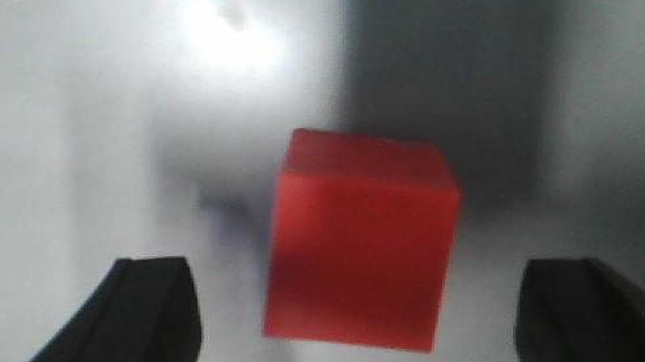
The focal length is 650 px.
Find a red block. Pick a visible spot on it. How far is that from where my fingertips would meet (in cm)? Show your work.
Where the fingertips would meet: at (347, 295), depth: about 12.0 cm
Red block: at (365, 214), depth: about 12.6 cm
Ahead = object depth - fingertip depth = 12.6 - 12.0 = 0.6 cm
Right of the fingertips: about 0.4 cm
Down from the fingertips: about -1.4 cm
Straight-line distance = sqrt(ahead^2 + right^2 + down^2) = sqrt(0.6^2 + 0.4^2 + (-1.4)^2) = 1.6 cm
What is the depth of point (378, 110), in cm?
15.8
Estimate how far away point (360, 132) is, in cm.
15.9
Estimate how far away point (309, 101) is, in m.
0.158
